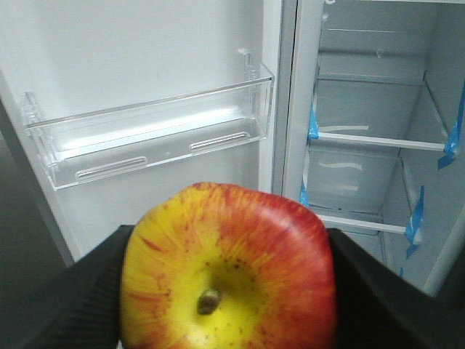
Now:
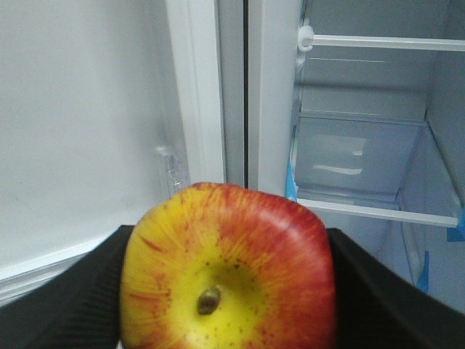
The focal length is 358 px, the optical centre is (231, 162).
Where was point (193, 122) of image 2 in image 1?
[266, 27]
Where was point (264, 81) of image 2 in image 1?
[303, 15]
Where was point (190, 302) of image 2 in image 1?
moved
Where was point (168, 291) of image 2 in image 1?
on the gripper
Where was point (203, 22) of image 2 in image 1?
out of view
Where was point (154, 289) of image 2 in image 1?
on the gripper
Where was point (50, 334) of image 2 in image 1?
on the gripper
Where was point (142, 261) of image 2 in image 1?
on the gripper
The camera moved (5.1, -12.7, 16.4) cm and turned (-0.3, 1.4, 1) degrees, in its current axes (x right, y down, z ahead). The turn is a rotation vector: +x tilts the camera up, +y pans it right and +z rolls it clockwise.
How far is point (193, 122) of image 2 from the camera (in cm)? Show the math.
Match in image 1: (266, 27)
Lens distortion: small
Without the rotation = (266, 27) rotated by (0.3, -1.4, -1) degrees = (255, 25)
Shift in y = 25 − 122 = -97 px
Pixels from centre = 25 − 162 = -137 px
Depth = (focal length × move down − pixels from centre × move ahead) / shift = (358 × (-12.7) − (-137) × 16.4) / (-97) = (-4546.6 − (-2246.8)) / (-97) = -2299.8 / (-97) = 23.7 cm
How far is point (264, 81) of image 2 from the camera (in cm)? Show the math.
Match in image 1: (303, 15)
Lens distortion: small
Without the rotation = (303, 15) rotated by (0.3, -1.4, -1) degrees = (292, 12)
Shift in y = 12 − 81 = -69 px
Pixels from centre = 12 − 162 = -150 px
Depth = (focal length × move down − pixels from centre × move ahead) / shift = (358 × (-12.7) − (-150) × 16.4) / (-69) = (-4546.6 − (-2460)) / (-69) = -2086.6 / (-69) = 30.2 cm
